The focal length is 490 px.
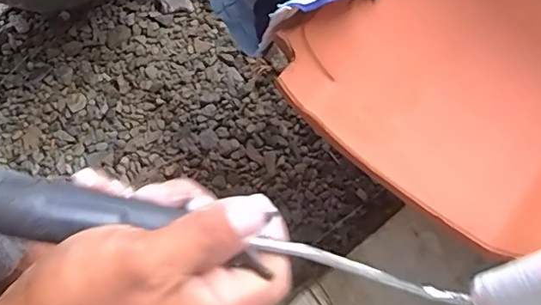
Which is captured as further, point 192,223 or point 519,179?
point 519,179

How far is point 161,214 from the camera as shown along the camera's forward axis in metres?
0.243

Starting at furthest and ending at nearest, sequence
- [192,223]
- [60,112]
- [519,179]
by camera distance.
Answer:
[60,112] > [519,179] > [192,223]

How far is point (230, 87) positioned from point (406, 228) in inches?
8.29

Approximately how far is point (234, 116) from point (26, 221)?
0.299 m

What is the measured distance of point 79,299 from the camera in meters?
0.185

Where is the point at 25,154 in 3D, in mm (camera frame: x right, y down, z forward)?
(-256, 2, 484)

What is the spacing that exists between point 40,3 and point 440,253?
0.472 metres

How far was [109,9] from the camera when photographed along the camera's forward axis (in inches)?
20.82

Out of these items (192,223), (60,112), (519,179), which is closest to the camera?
(192,223)

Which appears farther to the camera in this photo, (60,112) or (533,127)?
(60,112)

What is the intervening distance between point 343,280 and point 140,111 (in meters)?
0.249

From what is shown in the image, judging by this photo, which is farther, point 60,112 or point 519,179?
point 60,112

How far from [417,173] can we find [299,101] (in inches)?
3.36

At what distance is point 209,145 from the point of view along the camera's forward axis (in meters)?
0.482

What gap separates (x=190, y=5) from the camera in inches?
21.36

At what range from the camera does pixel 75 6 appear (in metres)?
0.526

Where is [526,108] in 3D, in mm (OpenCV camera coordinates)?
(166, -31, 350)

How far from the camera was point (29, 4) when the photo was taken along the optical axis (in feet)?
1.656

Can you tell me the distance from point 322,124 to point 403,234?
17.3 cm

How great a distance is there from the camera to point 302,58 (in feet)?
1.054

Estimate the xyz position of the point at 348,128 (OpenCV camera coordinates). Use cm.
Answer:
(4.8, -1.7, 32.8)

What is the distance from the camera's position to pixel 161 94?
502 mm
